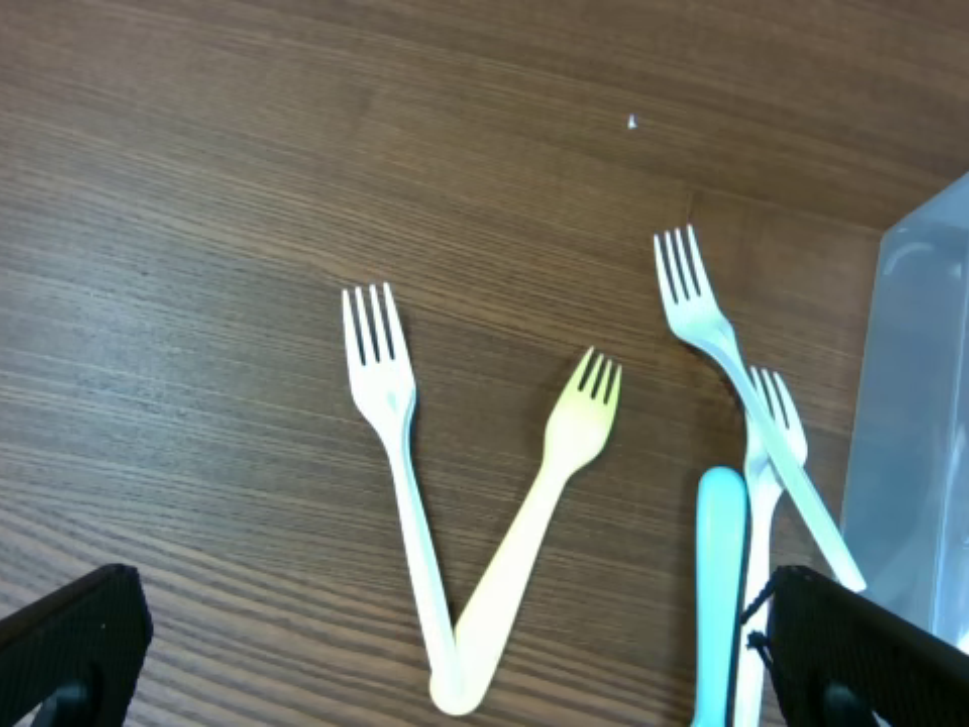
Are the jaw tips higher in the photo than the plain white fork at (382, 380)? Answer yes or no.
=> No.
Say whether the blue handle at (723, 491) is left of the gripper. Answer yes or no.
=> No
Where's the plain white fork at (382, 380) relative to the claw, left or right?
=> Left!
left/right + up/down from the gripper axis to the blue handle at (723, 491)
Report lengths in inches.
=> Shift 4.4 in right and 3.9 in down.
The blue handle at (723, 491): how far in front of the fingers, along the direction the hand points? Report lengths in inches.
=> That'd be 6.1 in.
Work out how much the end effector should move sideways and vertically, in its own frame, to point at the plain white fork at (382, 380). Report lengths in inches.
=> Go 1.3 in left and 2.1 in down.
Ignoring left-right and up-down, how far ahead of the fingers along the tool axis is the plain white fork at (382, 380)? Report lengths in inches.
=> Around 6.8 in forward.
